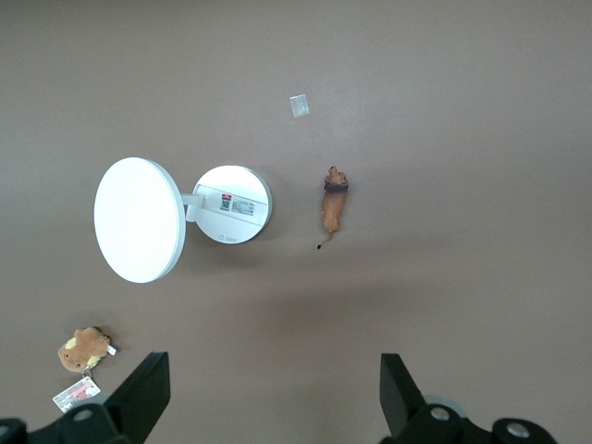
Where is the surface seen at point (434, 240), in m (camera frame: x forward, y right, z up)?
(0.550, 0.208, -0.021)

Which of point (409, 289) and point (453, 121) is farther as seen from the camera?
point (409, 289)

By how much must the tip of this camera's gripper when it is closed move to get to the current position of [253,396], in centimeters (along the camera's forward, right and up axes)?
(44.6, -6.7, -22.9)

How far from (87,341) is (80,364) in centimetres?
4.0

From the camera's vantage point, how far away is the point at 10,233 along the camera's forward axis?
0.597m

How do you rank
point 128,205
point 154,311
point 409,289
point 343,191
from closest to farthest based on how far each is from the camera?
point 128,205 → point 343,191 → point 409,289 → point 154,311

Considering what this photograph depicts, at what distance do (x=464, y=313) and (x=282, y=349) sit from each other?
11.74 inches

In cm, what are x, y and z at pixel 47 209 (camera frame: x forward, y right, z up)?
(58.6, -41.4, 2.7)

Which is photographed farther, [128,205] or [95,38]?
[95,38]

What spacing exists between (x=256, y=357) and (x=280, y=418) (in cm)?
11.9

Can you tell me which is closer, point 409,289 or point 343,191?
point 343,191

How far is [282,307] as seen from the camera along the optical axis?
0.583m

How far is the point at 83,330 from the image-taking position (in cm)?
59.0

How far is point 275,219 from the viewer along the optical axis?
56.2cm

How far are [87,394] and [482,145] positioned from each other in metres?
0.776

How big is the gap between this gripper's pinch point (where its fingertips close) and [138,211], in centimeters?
23.4

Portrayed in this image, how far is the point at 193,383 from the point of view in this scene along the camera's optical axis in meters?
0.615

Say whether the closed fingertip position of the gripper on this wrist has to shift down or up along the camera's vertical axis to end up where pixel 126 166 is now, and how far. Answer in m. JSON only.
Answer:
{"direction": "up", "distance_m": 0.118}

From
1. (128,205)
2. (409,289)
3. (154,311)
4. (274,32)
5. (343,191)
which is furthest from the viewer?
(154,311)

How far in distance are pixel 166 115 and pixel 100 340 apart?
1.269 feet

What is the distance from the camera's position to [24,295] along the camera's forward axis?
613 millimetres

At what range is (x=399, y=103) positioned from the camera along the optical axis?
20.61 inches

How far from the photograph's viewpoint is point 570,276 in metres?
0.543

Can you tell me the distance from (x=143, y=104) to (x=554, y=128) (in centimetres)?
61.1

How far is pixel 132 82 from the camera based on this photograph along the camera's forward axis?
545 millimetres

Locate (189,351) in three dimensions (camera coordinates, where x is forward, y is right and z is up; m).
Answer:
(0.606, -0.186, -0.214)

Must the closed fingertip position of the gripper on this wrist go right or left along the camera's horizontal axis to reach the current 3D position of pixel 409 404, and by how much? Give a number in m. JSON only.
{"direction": "right", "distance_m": 0.046}
